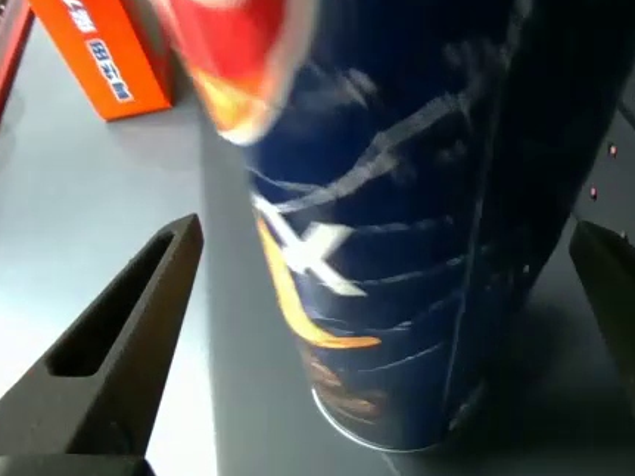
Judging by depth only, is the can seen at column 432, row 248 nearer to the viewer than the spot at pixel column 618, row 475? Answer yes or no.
Yes
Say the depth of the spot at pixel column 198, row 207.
Around 25 cm
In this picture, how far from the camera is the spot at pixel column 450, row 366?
Around 10 cm
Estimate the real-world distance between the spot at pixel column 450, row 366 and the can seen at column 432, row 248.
Around 5 cm
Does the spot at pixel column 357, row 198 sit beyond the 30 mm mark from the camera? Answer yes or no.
Yes
